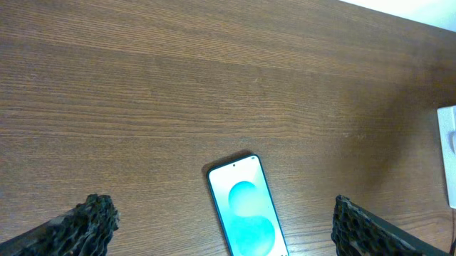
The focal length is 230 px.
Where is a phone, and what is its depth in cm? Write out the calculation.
Pixel: (241, 195)
Edge pixels: (220, 220), (273, 204)
Apparent span = √((273 - 220)² + (220 - 204)²) = 55 px
Real span ≈ 7.4 cm
Depth = focal length · real span / apparent span = 230 · 7.4 / 55 = 30.9 cm
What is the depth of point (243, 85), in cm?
32.9
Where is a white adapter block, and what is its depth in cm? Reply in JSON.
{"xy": [445, 112], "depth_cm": 47.4}
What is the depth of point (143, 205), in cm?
26.3
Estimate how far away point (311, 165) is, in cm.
35.4
